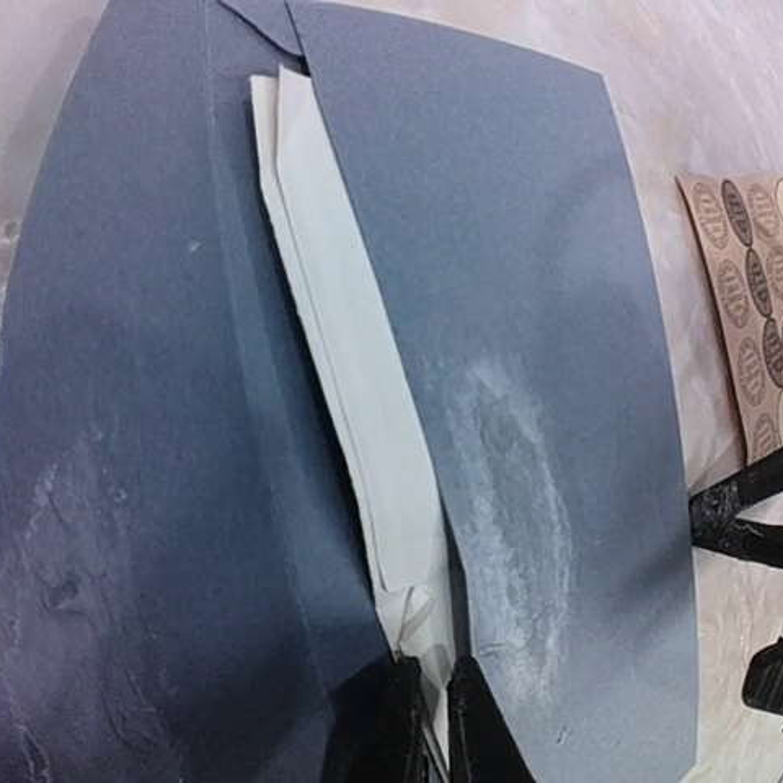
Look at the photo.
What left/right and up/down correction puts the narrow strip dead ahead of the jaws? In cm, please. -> 1.4 to the left / 4.9 up
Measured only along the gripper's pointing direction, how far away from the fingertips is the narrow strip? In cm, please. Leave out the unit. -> 2.1
